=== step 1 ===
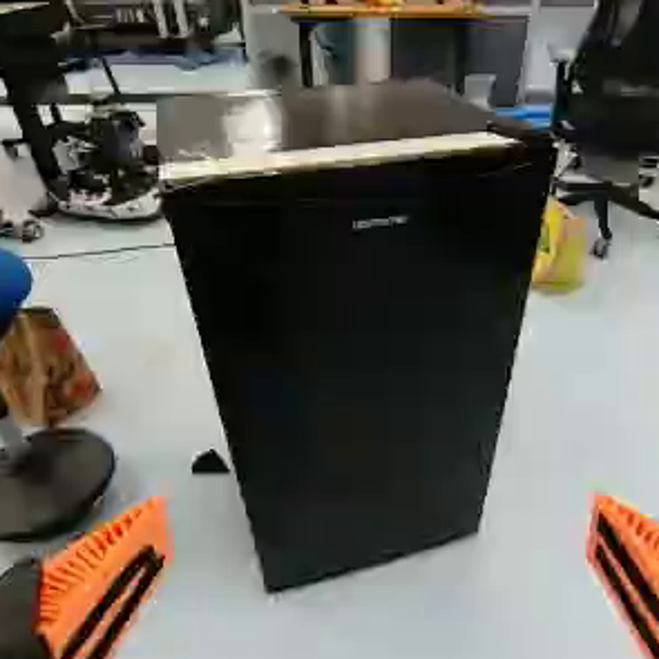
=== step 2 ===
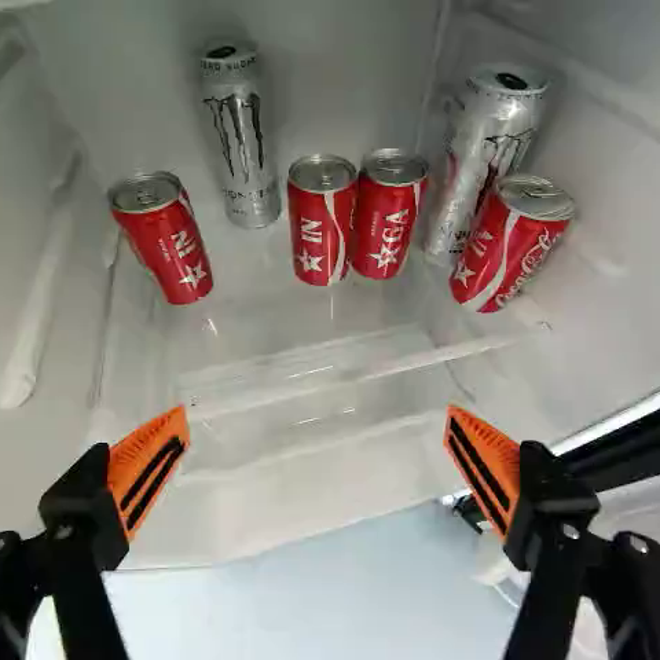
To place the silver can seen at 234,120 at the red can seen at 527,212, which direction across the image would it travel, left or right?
Right.
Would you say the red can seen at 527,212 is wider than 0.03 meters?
Yep.
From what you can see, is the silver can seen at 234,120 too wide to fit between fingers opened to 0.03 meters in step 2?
Yep.
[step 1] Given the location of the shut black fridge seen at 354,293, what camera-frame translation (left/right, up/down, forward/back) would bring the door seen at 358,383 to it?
Left by 0.003 meters, up by 0.108 meters and back by 0.093 meters.
